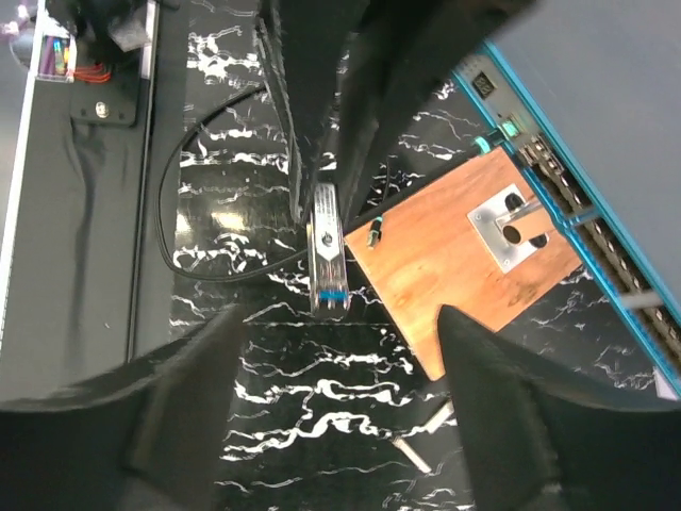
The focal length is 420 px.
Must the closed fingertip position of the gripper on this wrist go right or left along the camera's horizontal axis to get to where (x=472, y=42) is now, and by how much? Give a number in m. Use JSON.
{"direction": "right", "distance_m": 0.035}

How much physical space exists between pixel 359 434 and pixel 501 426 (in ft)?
1.471

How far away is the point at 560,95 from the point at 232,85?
41.9cm

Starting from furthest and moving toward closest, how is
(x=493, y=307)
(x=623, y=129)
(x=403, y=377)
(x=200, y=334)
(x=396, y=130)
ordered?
(x=493, y=307)
(x=403, y=377)
(x=623, y=129)
(x=396, y=130)
(x=200, y=334)

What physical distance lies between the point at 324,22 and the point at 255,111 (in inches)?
19.06

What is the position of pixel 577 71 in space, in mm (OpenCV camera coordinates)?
(156, -126, 277)

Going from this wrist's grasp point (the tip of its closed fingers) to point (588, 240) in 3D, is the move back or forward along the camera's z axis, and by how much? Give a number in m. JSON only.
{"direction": "forward", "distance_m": 0.133}

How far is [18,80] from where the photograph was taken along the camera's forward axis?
0.478 meters

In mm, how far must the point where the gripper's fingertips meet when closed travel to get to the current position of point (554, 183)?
206

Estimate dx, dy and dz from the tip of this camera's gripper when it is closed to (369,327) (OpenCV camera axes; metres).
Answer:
(0.034, 0.066, 0.383)

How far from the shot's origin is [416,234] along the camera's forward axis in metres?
0.560

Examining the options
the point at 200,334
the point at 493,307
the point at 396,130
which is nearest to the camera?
the point at 200,334

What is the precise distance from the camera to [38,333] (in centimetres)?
43.2

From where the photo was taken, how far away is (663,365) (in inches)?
11.25

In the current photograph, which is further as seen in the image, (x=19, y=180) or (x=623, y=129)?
(x=19, y=180)

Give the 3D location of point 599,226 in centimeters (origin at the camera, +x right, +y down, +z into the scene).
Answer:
(16.6, -2.2, 27.0)

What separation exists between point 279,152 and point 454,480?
1.561 ft

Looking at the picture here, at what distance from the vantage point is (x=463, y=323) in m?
0.121

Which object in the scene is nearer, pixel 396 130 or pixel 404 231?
pixel 396 130

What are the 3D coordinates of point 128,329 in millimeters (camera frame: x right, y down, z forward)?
(-239, 77, 458)

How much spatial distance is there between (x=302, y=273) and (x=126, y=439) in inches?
17.85

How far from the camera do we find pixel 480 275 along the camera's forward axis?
0.574 meters

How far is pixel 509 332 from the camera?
0.581 metres

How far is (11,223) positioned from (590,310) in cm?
76.4

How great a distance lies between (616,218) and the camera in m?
0.257

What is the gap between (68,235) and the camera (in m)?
0.458

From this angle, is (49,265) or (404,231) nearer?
(49,265)
